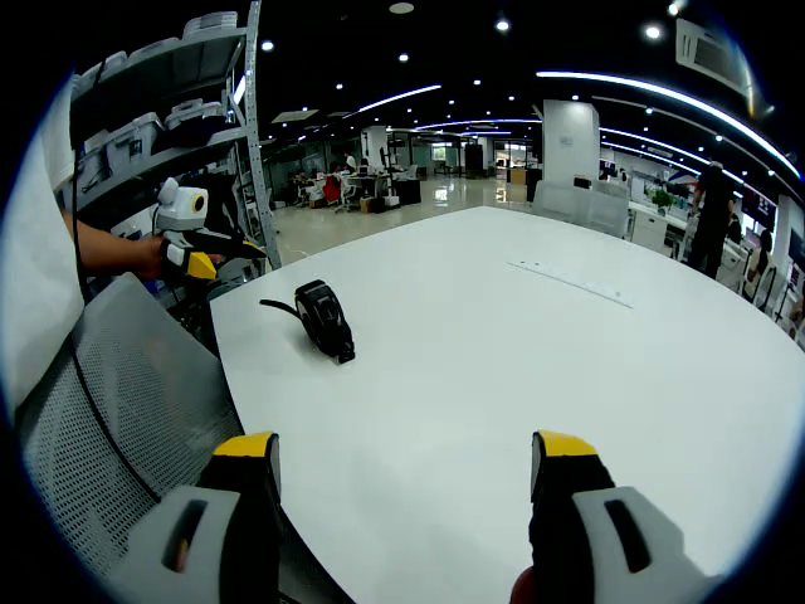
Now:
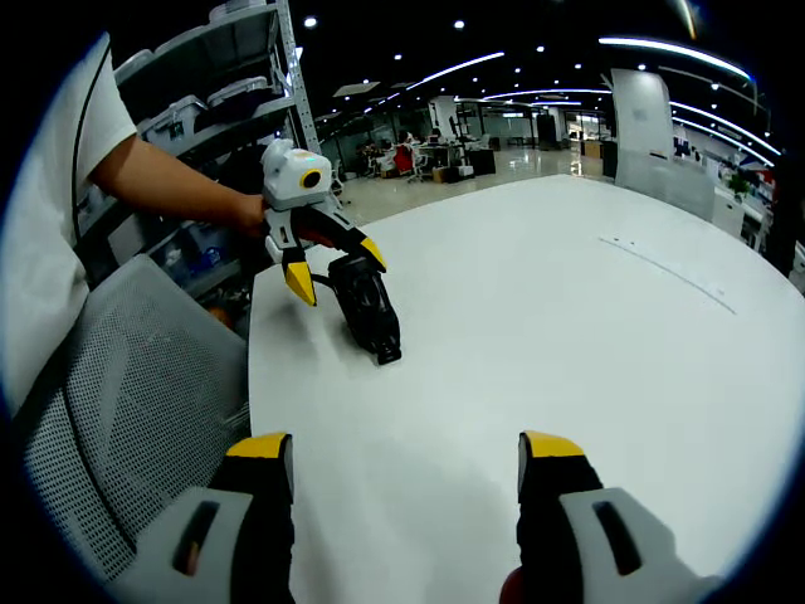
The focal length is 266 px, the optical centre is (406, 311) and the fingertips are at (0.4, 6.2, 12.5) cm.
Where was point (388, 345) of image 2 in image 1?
[345, 349]
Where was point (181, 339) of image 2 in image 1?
[162, 352]
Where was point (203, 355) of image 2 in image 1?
[180, 367]
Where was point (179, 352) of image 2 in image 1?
[160, 365]
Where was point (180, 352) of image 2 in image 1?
[161, 365]
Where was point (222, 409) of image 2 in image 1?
[198, 417]
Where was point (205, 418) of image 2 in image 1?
[185, 425]
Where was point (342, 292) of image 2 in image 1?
[308, 309]
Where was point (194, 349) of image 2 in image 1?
[172, 362]
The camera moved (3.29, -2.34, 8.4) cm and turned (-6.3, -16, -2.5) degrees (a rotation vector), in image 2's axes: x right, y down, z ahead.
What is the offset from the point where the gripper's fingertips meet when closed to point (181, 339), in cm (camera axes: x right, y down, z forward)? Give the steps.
Same point in image 1: (162, 352)
Lens distortion: large, but it mostly cancels out here
Without the rotation = (162, 352) rotated by (6.3, 16, 2.5) degrees = (274, 310)
Parallax in x = 274 - 181 = 93 px
Pixels from centre = 274 - 406 = -132 px
Depth = (focal length × move right - pixels from centre × move ahead) / parallax = (266 × 3.29 - (-132) × 8.4) / 93 = (875.14 - (-1108.8)) / 93 = 1983.94 / 93 = 21.3 cm
Right of the camera ≈ -24.6 cm
Down from the camera ≈ 3.0 cm
From the fingertips = (right, down, depth) - fingertips = (-24.6, 3.0, 21.3) - (0.4, 6.2, 12.5) = (-25.0, -3.2, 8.8) cm
Between the fingers? no
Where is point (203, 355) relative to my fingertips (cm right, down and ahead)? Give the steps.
Same point in image 1: (180, 367)
Lens distortion: too large to triangulate
Estimated depth ≈ 23.6 cm
Right of the camera ≈ -23.3 cm
Down from the camera ≈ 5.0 cm
From the fingertips = (right, down, depth) - fingertips = (-23.3, 5.0, 23.6) - (0.4, 6.2, 12.5) = (-23.7, -1.2, 11.1) cm
Between the fingers? no
